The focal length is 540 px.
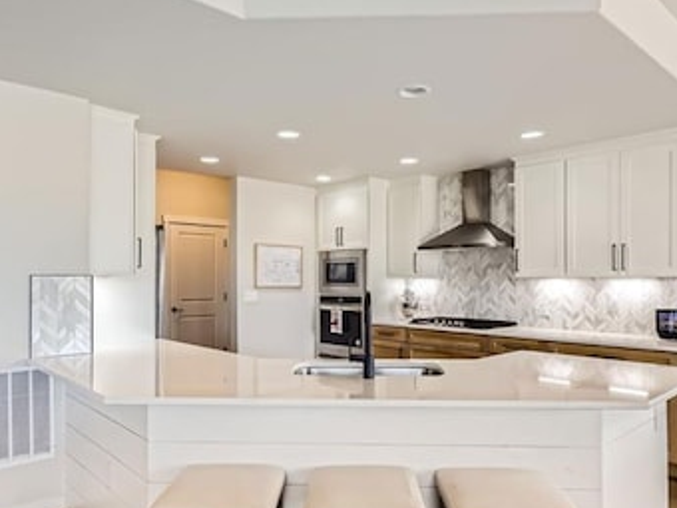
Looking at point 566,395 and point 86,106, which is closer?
point 566,395

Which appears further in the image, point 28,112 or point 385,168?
point 385,168

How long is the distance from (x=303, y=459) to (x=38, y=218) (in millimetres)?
2025

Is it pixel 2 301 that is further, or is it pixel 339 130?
pixel 339 130

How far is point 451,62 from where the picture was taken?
261cm

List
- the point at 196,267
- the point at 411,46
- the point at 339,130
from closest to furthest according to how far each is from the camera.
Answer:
the point at 411,46 < the point at 339,130 < the point at 196,267

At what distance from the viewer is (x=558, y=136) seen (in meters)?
3.98

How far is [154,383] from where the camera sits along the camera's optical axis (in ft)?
7.21

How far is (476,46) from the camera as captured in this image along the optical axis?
7.98ft

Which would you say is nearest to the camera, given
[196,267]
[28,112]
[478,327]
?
[28,112]

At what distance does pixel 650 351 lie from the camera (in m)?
3.48

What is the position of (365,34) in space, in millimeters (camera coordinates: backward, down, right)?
(-2319, -899, 111)

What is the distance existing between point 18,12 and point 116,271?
174cm

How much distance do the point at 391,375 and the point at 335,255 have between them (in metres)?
3.04

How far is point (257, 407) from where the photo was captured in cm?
207

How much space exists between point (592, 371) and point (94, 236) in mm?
2920

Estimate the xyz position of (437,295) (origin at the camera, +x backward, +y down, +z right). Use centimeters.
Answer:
(-560, 45, 102)

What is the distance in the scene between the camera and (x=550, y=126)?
12.2ft

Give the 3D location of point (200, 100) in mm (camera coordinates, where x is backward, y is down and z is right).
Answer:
(-3177, -871, -795)

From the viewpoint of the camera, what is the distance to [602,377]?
233 centimetres

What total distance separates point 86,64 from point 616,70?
2.56 metres

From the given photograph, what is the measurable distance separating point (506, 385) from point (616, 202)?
2490mm

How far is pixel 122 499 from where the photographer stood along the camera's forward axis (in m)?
2.33
